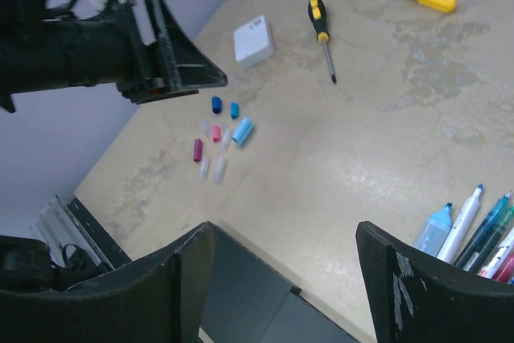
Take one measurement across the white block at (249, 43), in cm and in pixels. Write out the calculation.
Physical size ≈ 7.4 cm
Edges: (235, 51), (270, 34)
Size in the image = √((270 − 235)² + (51 − 34)²) = 39 px
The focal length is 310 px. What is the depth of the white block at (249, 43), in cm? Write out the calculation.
Depth = focal length × physical size ÷ size in the image = 310 × 7.4 ÷ 39 = 58.8 cm
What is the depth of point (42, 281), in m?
0.38
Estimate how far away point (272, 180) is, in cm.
43.8
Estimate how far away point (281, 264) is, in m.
0.37
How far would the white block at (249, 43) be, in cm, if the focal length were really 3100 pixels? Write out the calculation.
Depth = focal length × physical size ÷ size in the image = 3100 × 7.4 ÷ 39 = 588.2 cm
